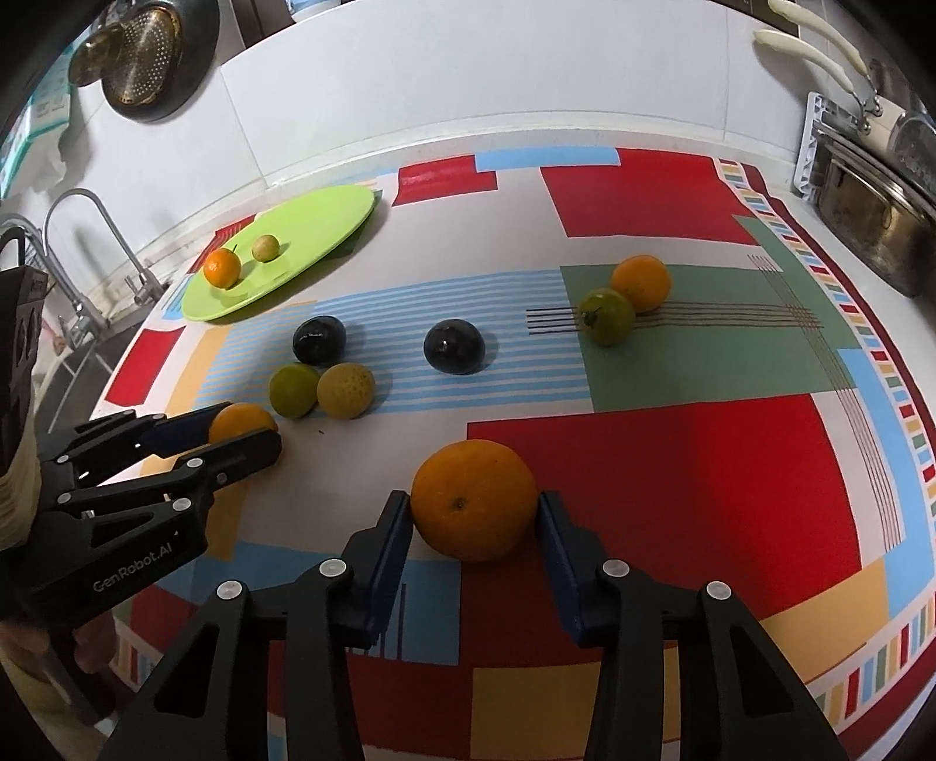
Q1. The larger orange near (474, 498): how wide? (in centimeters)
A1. Approx. 3.9 centimeters.

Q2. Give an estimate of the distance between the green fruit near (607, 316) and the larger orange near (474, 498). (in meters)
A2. Approx. 0.103 meters.

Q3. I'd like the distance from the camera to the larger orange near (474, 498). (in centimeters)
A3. Approx. 10.1 centimeters.

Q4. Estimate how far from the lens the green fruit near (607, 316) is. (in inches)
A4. Approx. 6.0 inches.

